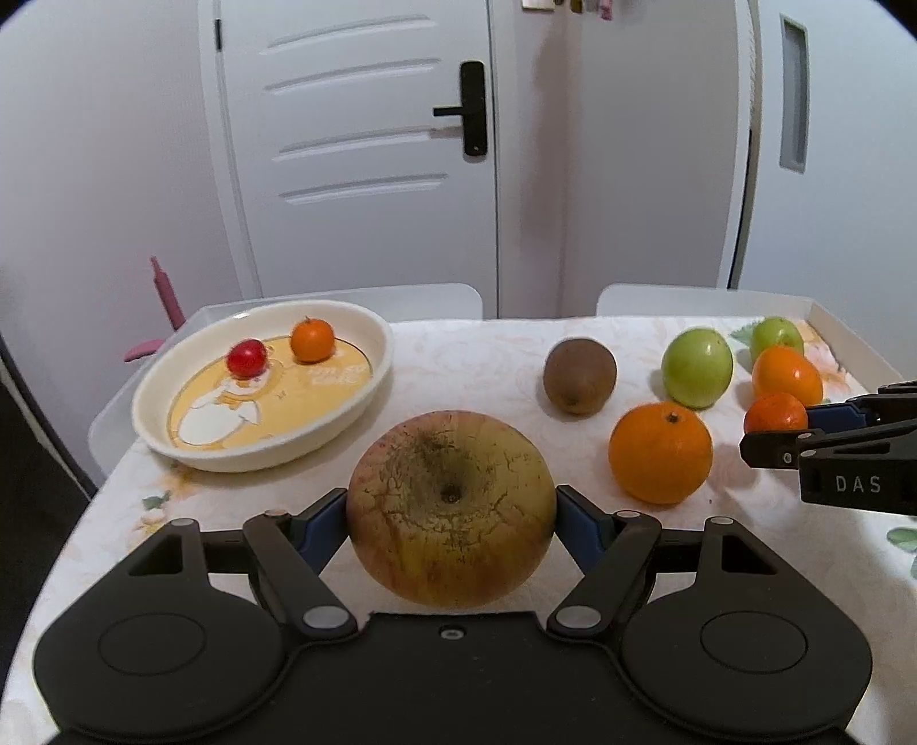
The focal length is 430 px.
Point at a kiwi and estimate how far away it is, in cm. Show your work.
Pixel: (580, 371)
Edges: (544, 368), (615, 384)
Span in the image = √((615 − 544)² + (384 − 368)²) = 73 px
True span ≈ 4.8 cm
Depth = focal length × true span ÷ span in the image = 430 × 4.8 ÷ 73 = 28.3 cm
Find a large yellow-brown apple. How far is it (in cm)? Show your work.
Pixel: (450, 500)
Edges: (346, 509), (555, 509)
Span in the image = 555 − 346 = 209 px
True span ≈ 6.5 cm
Depth = focal length × true span ÷ span in the image = 430 × 6.5 ÷ 209 = 13.4 cm
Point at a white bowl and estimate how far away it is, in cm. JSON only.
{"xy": [355, 324], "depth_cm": 33.8}
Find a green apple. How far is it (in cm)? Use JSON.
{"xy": [698, 358], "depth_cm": 24.8}
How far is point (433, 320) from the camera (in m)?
0.37
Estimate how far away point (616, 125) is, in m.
0.63
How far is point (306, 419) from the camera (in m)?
0.27
